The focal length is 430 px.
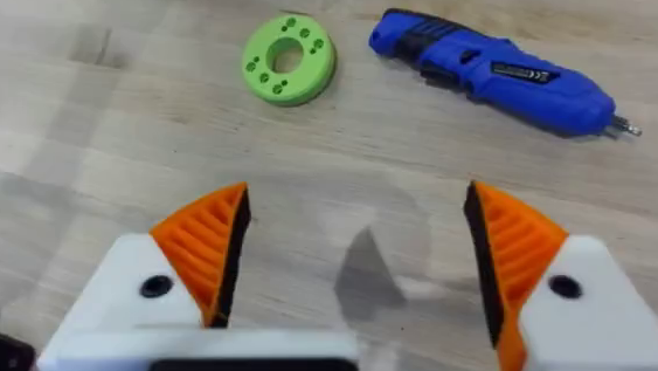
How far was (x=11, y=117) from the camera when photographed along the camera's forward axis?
0.50 m

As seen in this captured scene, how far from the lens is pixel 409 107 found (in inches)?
15.13

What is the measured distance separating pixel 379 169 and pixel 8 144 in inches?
16.47

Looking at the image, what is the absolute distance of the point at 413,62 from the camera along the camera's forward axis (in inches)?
14.53

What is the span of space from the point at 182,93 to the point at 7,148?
217 mm

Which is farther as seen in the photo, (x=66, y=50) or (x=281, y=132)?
(x=66, y=50)

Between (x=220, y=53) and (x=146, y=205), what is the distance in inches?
6.75

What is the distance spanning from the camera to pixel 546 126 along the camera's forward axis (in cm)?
35.1

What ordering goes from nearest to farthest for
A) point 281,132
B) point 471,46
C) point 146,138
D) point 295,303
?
point 471,46, point 295,303, point 281,132, point 146,138

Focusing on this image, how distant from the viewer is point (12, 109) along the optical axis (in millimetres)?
502

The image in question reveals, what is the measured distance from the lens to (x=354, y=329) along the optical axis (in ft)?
1.18

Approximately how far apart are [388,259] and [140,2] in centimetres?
39.6

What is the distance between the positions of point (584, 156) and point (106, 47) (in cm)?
49.8

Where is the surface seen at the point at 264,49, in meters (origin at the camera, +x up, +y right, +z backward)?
(0.131, -0.062, -0.410)

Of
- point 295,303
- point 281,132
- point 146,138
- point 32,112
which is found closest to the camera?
point 295,303

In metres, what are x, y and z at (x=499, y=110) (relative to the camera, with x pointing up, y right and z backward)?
(0.065, 0.149, -0.364)

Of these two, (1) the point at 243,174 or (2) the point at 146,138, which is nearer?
(1) the point at 243,174

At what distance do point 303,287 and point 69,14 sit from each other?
42.6 centimetres

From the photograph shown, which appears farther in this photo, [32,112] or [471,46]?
[32,112]

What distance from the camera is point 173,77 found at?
0.46 metres

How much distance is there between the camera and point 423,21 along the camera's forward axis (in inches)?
14.12

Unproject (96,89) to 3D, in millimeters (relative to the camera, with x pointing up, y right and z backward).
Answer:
(106, -254, -478)

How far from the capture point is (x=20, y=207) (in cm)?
47.1
